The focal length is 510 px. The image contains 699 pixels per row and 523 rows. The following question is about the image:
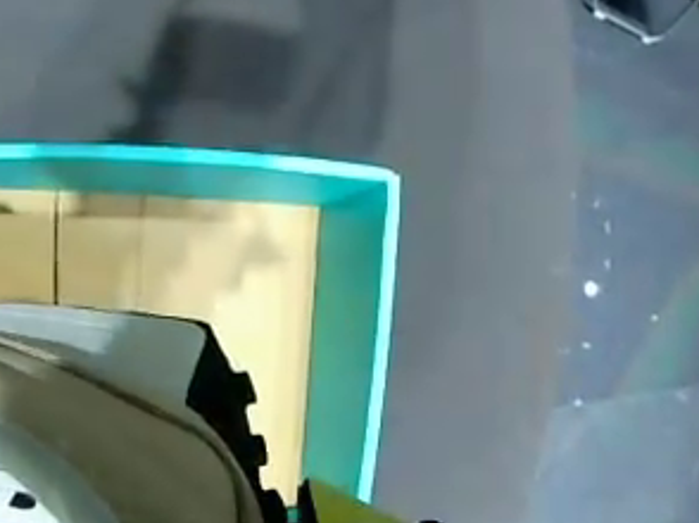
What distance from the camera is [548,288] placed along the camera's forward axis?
506 mm

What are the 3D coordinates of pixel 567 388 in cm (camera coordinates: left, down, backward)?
(-70.4, 38.9, -146.8)

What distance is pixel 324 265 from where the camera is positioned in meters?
0.40

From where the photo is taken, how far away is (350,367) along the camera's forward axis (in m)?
0.33

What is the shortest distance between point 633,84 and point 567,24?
1327mm

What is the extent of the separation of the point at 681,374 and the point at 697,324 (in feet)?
0.71

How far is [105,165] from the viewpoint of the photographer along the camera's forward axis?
0.26 meters

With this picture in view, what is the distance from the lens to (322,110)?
0.41 metres

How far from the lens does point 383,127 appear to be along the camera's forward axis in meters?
0.43

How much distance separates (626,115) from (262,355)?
162.3 centimetres

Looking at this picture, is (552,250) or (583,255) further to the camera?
(583,255)

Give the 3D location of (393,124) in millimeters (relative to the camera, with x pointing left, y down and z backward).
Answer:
(-41, -121, -436)

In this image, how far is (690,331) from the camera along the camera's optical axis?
67.12 inches

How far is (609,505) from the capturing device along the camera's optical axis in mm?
1623

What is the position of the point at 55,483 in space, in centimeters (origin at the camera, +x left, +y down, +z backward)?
(4.2, 3.2, -5.9)

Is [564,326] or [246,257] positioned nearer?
[246,257]

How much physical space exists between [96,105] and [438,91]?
0.988 feet

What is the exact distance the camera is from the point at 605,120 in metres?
1.47

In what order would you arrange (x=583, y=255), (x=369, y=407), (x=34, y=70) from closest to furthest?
(x=369, y=407) → (x=34, y=70) → (x=583, y=255)

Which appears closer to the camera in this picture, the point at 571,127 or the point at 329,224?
the point at 329,224

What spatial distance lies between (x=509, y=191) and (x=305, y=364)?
0.852 ft

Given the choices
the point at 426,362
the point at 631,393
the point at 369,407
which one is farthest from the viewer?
the point at 631,393

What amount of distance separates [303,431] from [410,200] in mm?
224
